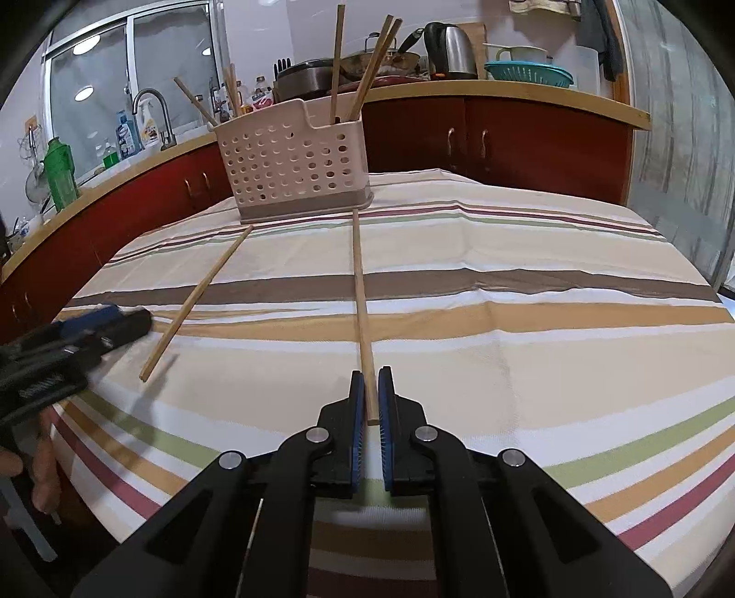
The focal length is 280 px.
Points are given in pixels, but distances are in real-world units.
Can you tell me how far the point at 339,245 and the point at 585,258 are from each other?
0.226 m

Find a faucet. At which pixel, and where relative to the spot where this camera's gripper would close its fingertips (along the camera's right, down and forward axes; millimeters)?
(166, 119), offset (-921, -904, 673)

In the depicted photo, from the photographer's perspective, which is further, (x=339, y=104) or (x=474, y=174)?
(x=474, y=174)

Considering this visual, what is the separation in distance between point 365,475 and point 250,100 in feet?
4.898

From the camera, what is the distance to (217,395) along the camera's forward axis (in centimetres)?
13.7

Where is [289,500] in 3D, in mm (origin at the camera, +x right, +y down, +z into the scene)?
(-19, 46, 56)

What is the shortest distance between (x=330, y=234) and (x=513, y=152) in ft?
1.637

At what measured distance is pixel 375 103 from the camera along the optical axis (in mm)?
615

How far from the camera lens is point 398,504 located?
8.8 cm

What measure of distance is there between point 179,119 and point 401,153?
132.5cm

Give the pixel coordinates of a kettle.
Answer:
[453, 46]

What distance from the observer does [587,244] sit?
0.212 meters

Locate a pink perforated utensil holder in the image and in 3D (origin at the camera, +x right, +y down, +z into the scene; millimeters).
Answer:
(294, 170), at (-87, -164, 296)

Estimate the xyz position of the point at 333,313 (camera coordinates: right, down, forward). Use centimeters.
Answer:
(-2.2, 0.2, 17.9)

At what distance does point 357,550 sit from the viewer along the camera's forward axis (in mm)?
75

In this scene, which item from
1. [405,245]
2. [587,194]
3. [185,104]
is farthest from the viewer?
[185,104]

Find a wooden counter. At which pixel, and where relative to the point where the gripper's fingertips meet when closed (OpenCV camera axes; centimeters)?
(506, 90), offset (28.2, -49.0, 26.7)

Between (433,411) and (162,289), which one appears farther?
(162,289)

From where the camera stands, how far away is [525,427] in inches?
4.02

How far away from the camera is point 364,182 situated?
12.24 inches

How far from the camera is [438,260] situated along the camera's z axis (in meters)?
0.210

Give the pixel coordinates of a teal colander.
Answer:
(528, 74)
